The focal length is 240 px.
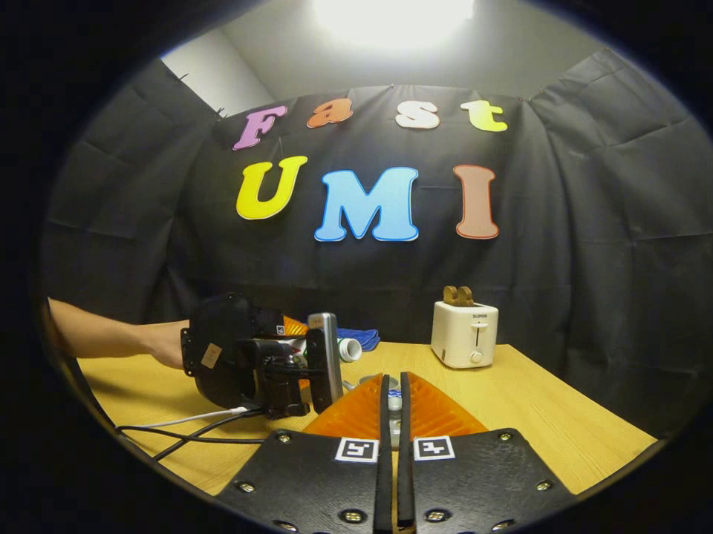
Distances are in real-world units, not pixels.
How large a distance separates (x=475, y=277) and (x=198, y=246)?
115.0 cm

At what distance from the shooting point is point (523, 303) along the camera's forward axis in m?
0.63

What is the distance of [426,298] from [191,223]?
3.678 ft

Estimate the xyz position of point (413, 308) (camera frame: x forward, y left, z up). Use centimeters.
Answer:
(73.6, -18.2, -15.4)

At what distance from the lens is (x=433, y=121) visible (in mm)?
796

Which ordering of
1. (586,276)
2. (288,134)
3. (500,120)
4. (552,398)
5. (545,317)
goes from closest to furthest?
(552,398), (586,276), (545,317), (500,120), (288,134)

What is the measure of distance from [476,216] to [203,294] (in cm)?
116.0

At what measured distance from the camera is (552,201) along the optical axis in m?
0.58

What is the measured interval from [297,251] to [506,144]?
96.2 cm

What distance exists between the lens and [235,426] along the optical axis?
20.8cm

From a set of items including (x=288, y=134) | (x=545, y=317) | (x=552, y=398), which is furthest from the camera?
(x=288, y=134)

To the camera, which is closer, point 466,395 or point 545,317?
point 466,395

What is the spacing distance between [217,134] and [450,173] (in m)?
1.33

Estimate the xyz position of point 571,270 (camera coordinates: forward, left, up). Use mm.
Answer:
(505, -656, -6)

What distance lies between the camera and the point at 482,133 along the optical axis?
0.73 metres

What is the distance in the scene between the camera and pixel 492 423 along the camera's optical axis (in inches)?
8.38

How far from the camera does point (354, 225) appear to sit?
78.5 centimetres

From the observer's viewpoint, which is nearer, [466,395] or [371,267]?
[466,395]

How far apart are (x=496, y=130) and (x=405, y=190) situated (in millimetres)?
555

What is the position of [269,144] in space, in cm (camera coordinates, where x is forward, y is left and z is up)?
(92.6, 43.0, 65.3)

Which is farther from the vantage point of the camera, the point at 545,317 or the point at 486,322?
the point at 545,317

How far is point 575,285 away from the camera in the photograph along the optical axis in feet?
1.58

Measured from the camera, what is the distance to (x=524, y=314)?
620 millimetres
